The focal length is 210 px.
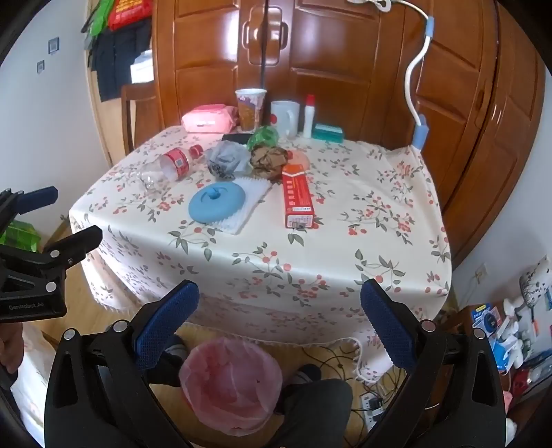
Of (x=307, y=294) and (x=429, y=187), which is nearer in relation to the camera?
(x=307, y=294)

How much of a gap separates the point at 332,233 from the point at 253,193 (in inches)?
5.65

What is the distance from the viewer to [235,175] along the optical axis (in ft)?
1.25

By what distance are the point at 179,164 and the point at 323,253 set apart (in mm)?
307

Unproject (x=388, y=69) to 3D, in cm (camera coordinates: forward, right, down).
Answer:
(41.6, 32.5, -44.5)

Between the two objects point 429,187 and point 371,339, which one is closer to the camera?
point 429,187

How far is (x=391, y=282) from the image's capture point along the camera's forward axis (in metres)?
0.25

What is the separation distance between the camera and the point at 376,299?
9.2cm

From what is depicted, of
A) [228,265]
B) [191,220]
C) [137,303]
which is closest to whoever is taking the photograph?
[228,265]

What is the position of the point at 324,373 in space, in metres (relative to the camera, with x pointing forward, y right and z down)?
(0.723, 0.211, 0.630)

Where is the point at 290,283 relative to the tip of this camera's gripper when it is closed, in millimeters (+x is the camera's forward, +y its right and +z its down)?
(147, 20, 41)

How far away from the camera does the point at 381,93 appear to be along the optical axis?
476 millimetres

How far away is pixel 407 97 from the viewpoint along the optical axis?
14.00 inches

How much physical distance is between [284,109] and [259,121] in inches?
3.53

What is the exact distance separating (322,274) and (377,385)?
0.85m

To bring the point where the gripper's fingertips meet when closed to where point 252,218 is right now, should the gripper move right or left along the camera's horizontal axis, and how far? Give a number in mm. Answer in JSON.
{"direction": "left", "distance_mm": 34}

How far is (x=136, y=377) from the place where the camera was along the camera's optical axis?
0.136 ft

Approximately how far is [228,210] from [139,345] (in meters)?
0.26

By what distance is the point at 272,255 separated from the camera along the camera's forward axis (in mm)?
279

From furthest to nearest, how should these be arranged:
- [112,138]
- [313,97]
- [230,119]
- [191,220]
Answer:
[112,138] > [230,119] > [313,97] > [191,220]

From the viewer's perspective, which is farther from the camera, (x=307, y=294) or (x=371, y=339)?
(x=371, y=339)

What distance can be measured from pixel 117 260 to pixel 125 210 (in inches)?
6.10

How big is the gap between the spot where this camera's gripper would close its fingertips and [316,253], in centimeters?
16.6

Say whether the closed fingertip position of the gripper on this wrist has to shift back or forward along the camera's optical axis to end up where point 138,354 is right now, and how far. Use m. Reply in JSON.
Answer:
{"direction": "back", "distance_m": 0.073}

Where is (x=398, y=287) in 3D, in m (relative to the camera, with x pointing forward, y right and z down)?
(0.249, 0.173, 0.087)

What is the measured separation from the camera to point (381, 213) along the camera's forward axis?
0.35 metres

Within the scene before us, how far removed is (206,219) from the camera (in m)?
0.31
